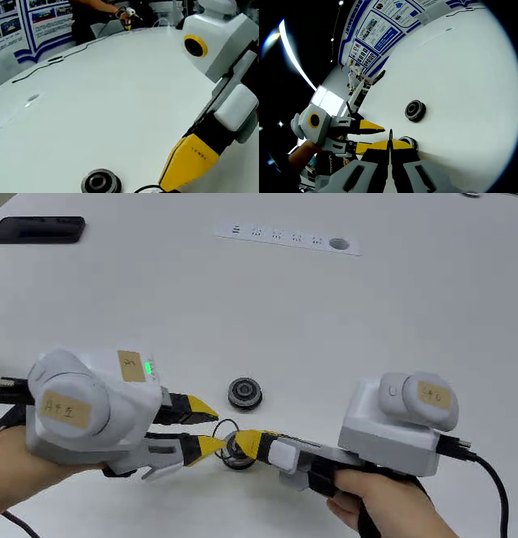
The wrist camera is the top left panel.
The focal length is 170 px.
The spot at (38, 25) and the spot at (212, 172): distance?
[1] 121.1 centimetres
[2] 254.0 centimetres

2

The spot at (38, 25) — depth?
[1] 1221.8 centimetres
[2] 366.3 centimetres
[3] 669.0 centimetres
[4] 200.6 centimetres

4

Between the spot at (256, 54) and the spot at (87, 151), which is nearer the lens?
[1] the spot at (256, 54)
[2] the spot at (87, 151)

1

